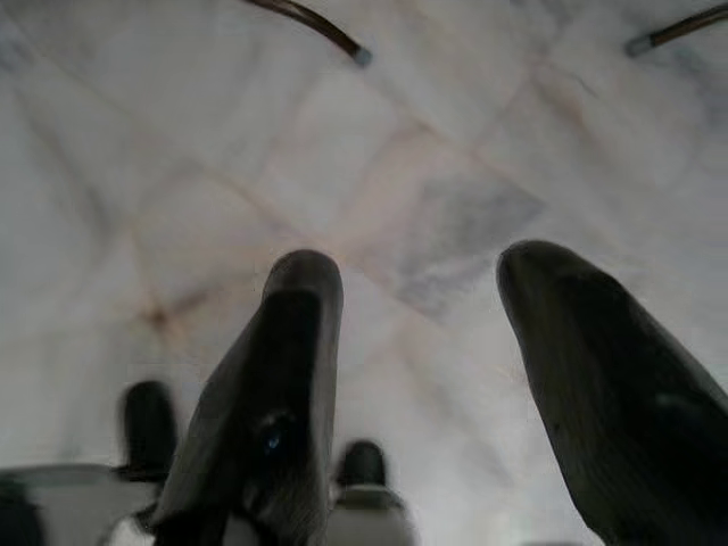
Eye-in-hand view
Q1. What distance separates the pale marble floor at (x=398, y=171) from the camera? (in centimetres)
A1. 69.8 cm

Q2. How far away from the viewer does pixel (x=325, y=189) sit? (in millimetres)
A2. 694 mm

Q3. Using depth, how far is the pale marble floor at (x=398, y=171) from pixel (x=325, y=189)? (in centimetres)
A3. 11.4 cm

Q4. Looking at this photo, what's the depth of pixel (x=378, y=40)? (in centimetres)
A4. 75.0 cm

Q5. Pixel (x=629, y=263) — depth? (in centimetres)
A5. 70.1 cm

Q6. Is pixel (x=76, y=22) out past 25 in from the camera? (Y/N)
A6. Y

